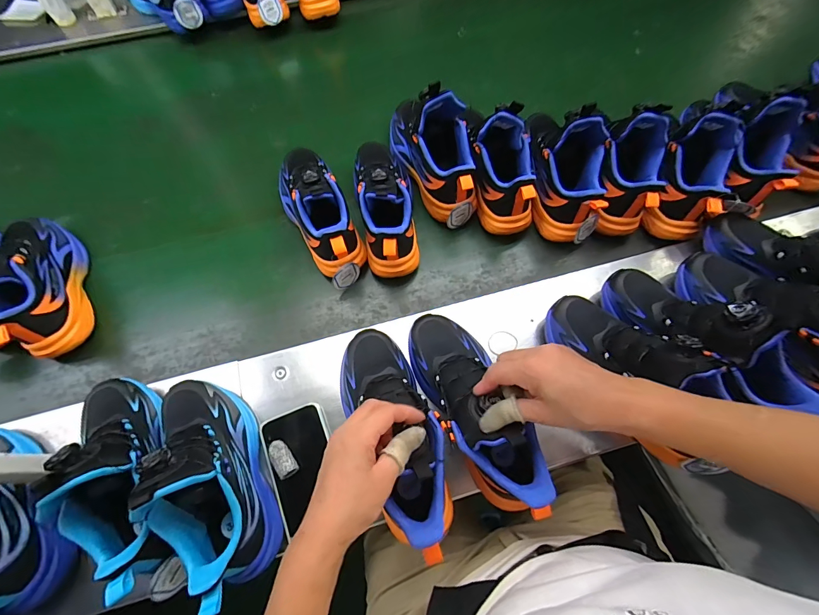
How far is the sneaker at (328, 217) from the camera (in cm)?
55.5
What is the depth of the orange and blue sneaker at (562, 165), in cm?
56.5
